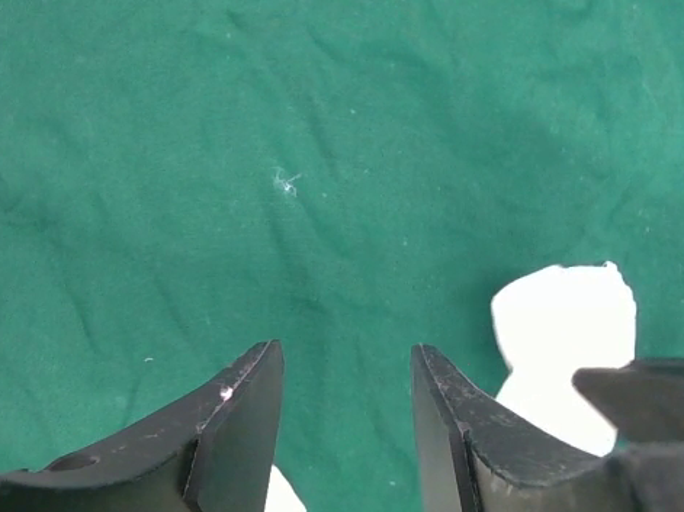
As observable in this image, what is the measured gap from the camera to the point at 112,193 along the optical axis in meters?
0.245

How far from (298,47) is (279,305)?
0.117m

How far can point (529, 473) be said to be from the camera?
6.6 centimetres

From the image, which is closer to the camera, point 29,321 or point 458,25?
point 29,321

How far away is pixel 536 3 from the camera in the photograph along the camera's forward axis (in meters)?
0.291

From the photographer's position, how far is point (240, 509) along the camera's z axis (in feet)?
0.320

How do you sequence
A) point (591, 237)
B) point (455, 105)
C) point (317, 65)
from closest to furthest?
1. point (317, 65)
2. point (455, 105)
3. point (591, 237)

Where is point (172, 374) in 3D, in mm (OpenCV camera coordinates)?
(-77, 55, 260)

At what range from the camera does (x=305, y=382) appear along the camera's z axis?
0.912 feet

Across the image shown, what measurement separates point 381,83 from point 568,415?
192mm

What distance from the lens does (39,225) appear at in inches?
9.41

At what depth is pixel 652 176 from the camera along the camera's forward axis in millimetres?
323

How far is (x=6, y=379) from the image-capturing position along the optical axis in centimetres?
24.1

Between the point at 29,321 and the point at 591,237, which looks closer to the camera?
the point at 29,321

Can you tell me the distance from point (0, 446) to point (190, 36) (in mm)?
192

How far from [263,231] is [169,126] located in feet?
0.196

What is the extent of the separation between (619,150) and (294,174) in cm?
18.5

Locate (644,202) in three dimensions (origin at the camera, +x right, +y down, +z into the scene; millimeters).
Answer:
(175, -31, 323)

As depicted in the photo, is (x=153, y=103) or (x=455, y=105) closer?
(x=153, y=103)

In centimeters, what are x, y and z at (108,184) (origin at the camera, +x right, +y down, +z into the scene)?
(-9.8, -2.9, 24.4)

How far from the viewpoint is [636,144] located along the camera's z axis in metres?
0.317

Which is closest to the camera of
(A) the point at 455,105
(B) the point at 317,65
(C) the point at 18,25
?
(C) the point at 18,25

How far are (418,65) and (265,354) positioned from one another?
0.630 feet
